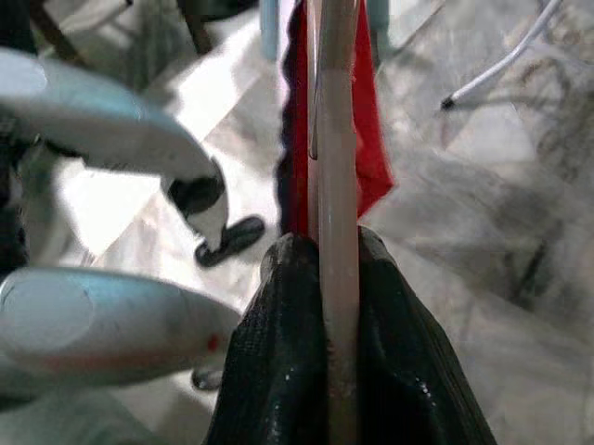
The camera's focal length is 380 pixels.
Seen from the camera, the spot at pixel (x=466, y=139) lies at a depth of 1.00 m.
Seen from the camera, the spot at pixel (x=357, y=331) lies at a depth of 0.06 m.
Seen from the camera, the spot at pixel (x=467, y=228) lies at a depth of 0.91 m.
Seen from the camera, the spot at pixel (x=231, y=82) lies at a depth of 1.14 m.
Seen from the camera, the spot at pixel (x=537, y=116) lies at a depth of 1.01 m.
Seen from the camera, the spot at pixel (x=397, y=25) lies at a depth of 1.16 m.
